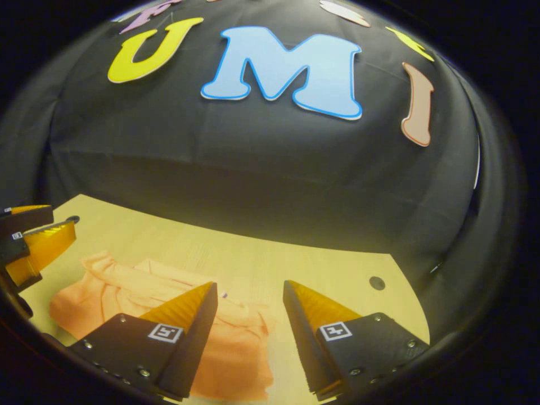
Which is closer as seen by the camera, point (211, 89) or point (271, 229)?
point (211, 89)

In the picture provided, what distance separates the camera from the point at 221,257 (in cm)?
35.5

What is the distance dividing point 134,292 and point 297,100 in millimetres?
517

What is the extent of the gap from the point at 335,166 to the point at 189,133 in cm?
33.5

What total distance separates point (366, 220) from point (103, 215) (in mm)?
739

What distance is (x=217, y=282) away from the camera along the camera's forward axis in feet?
0.963

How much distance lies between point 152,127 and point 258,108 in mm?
256

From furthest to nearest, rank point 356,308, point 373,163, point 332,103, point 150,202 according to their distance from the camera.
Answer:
point 150,202, point 373,163, point 332,103, point 356,308

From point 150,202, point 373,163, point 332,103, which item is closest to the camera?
point 332,103

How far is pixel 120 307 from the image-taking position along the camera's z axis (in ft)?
0.524

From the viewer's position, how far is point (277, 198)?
0.410 meters

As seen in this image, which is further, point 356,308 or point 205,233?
point 205,233

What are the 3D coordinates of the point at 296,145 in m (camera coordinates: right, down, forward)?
(0.057, -0.136, 0.359)

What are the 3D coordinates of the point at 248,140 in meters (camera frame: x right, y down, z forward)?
(-0.041, -0.146, 0.354)

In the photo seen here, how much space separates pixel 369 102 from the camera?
1.001 ft

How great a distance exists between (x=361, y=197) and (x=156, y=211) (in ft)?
1.775

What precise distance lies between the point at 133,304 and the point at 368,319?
315 mm

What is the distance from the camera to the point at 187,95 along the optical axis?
0.304m

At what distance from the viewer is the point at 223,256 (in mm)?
359

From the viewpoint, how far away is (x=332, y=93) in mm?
306

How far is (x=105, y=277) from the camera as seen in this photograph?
7.63 inches

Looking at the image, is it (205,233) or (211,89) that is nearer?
(211,89)

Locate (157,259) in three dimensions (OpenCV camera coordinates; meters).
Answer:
(-0.226, 0.131, 0.295)
